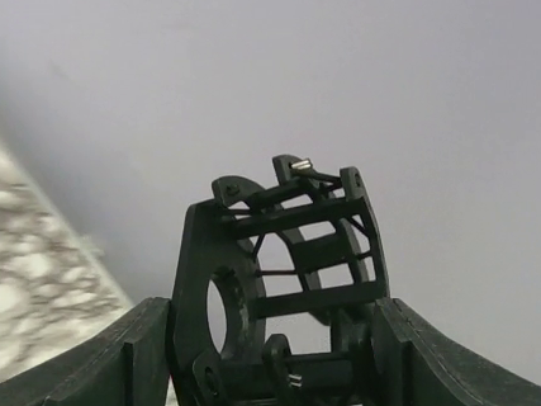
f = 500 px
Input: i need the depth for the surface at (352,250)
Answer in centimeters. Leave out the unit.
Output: 18
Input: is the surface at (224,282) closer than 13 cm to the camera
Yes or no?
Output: no
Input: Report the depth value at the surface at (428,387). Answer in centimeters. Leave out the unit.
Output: 9
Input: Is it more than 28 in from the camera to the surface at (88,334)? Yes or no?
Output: no
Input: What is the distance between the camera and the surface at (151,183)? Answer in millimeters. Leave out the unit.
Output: 450
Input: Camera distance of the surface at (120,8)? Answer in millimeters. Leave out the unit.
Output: 401
